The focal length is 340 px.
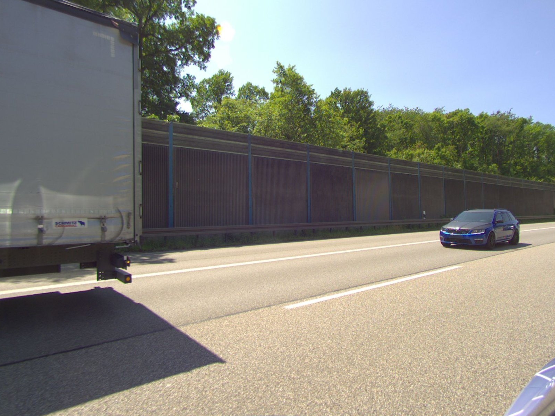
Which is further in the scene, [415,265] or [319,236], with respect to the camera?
[319,236]

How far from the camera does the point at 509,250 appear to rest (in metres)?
12.2

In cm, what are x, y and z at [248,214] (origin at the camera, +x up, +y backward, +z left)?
(-32, -1666, 139)

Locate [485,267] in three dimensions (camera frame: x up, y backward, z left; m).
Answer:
(-1.43, -8.82, -5.25)

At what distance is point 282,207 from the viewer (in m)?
18.0

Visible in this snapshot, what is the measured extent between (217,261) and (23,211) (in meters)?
5.80

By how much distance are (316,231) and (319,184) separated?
294 cm

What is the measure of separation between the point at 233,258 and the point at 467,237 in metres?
8.75

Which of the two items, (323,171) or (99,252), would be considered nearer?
(99,252)

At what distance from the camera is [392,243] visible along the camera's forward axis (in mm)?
14558

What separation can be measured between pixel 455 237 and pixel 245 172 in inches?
368

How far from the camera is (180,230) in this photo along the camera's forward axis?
13.1 metres

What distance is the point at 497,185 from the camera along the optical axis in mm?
36189

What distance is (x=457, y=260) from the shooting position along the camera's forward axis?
977 centimetres

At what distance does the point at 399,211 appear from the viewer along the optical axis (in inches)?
975

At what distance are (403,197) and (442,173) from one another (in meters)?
6.55

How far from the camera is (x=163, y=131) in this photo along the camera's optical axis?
14.1m

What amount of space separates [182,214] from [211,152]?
9.99ft

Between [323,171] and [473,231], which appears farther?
[323,171]

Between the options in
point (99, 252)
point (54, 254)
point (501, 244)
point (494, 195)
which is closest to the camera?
point (54, 254)

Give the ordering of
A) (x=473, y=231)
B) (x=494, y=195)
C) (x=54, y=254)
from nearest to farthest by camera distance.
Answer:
(x=54, y=254) < (x=473, y=231) < (x=494, y=195)

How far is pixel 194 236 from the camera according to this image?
14.0 m

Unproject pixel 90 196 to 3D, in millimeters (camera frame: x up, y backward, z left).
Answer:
(155, -4737, 2606)
